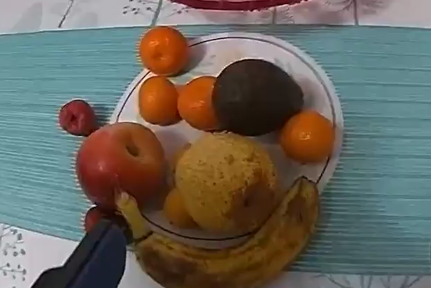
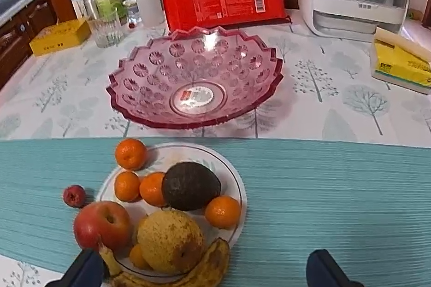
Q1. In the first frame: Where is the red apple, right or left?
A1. left

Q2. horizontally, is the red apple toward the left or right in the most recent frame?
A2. left

